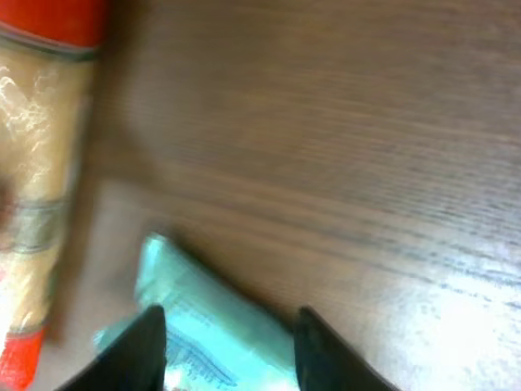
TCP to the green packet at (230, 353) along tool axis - 0.054m
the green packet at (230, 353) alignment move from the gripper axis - 0.001m right, then 0.073m down
